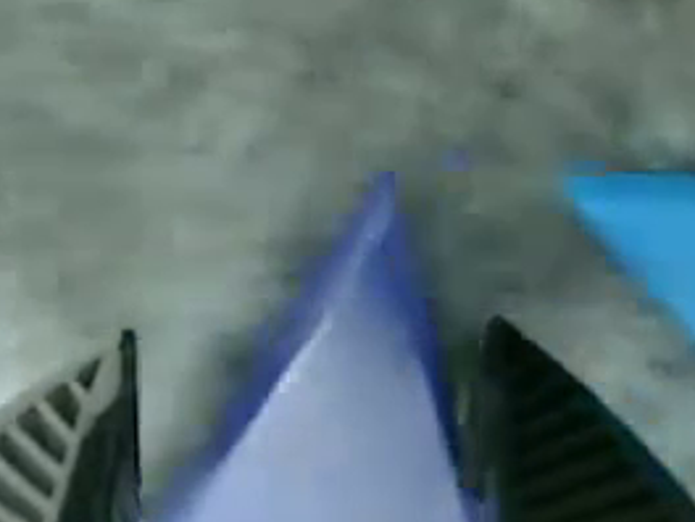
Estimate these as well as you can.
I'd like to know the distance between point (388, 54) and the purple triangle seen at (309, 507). 4.8 centimetres
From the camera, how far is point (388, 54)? 10.6 centimetres
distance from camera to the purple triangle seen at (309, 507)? 12.4 centimetres
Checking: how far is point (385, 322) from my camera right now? 11.4 centimetres
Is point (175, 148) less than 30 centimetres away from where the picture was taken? yes
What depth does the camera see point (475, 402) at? 11.4 centimetres
